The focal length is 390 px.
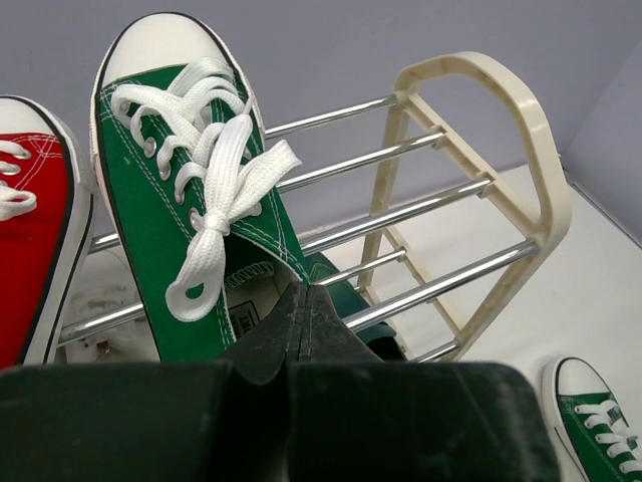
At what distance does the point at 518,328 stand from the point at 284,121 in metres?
0.457

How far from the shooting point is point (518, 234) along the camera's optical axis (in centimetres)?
69.8

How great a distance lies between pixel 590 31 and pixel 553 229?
0.549 meters

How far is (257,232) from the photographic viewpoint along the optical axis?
15.2 cm

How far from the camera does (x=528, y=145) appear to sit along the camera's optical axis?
22.4cm

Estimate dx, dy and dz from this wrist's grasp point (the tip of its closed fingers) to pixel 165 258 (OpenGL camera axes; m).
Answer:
(-0.060, 0.011, -0.012)

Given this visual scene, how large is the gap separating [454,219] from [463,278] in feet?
1.676

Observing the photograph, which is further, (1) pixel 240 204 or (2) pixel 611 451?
(2) pixel 611 451

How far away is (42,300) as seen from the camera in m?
0.182

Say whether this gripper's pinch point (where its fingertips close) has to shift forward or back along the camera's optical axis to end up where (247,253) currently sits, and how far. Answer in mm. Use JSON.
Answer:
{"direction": "forward", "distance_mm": 26}

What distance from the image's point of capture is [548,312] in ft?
1.998

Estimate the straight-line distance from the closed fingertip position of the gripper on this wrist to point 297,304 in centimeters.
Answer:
3.4

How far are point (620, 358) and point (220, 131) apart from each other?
66.3 cm

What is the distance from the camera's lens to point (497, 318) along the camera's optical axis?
60.1cm

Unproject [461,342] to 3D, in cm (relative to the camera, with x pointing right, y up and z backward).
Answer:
(13.3, -9.2, -37.6)

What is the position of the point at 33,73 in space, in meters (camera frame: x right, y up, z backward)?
(-0.264, 0.157, -0.353)

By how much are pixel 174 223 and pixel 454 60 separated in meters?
0.209

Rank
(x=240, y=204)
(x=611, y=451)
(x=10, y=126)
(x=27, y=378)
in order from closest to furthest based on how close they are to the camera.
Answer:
(x=27, y=378)
(x=240, y=204)
(x=10, y=126)
(x=611, y=451)

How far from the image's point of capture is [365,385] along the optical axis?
0.105 feet

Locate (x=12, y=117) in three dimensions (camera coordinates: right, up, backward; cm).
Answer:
(-19.1, 7.9, -23.8)

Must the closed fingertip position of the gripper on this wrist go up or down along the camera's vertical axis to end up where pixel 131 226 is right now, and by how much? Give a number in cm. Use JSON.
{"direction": "up", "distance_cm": 2.5}

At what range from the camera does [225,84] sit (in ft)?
0.564

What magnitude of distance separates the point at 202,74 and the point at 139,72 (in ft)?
0.109

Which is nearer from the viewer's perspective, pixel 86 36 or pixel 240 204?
pixel 240 204

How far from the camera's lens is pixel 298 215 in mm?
650

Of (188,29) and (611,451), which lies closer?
(188,29)

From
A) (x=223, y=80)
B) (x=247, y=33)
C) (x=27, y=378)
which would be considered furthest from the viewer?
(x=247, y=33)
